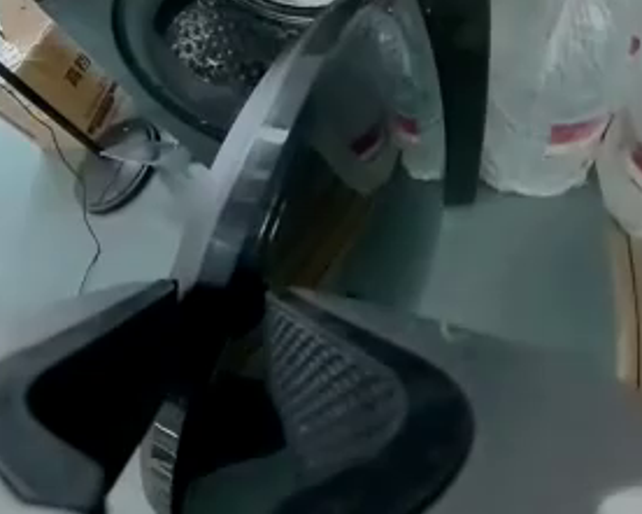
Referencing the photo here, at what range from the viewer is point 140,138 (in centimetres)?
114.2

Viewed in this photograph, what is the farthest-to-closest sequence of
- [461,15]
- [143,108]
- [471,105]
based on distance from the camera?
[143,108]
[471,105]
[461,15]

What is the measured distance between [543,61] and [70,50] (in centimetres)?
151.0

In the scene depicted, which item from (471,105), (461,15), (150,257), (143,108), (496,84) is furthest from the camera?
(150,257)

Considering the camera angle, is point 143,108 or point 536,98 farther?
point 143,108

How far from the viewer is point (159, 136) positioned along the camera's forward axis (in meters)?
1.164

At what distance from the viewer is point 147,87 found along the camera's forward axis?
1.653ft

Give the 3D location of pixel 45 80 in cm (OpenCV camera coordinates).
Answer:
(-101.2, -58.6, 91.6)

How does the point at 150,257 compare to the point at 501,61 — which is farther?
the point at 150,257

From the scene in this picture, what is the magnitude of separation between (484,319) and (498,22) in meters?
0.549

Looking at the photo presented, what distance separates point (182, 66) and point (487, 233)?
712 millimetres

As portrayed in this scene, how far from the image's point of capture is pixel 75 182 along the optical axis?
123.4 cm

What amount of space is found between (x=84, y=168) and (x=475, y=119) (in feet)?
4.500

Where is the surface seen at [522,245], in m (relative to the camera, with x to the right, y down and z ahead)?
(0.421, -0.002, 0.756)

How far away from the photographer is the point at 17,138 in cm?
153.2

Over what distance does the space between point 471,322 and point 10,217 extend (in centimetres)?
188.1

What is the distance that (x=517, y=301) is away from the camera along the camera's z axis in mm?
741

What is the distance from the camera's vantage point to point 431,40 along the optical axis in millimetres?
346

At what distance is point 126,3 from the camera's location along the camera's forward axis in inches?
12.32

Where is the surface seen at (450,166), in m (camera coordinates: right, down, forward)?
(0.231, -0.146, 0.619)

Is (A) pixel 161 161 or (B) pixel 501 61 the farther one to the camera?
(A) pixel 161 161

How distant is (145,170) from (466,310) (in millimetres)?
1037

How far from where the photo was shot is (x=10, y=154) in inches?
59.35
